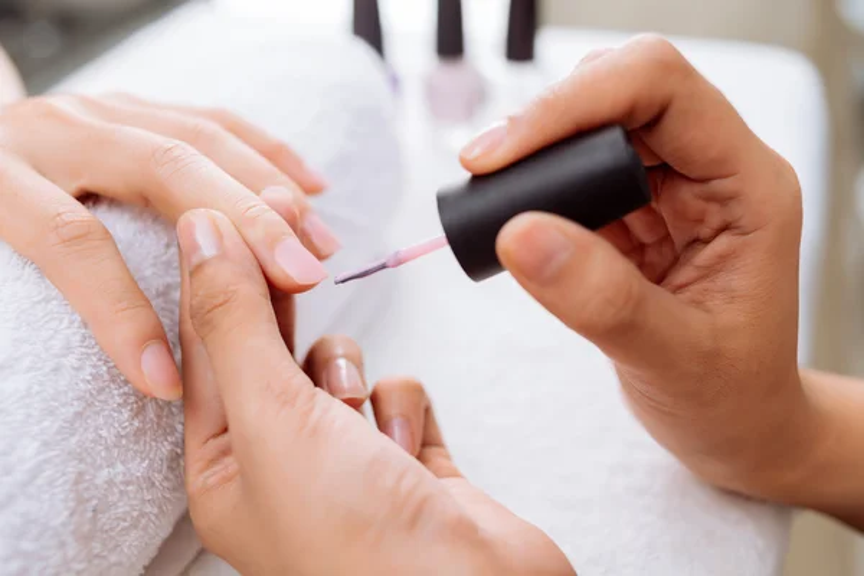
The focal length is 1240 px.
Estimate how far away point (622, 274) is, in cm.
23.0
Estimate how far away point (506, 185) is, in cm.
24.2
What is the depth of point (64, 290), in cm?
26.5
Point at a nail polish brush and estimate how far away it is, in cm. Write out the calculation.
Location: (532, 186)
Edges: (336, 278), (638, 157)
Span in the image = √((638 - 336)² + (278 - 157)²) = 325 px
True span ≈ 6.3 cm
Depth = focal length × true span / span in the image = 1240 × 6.3 / 325 = 24.0 cm
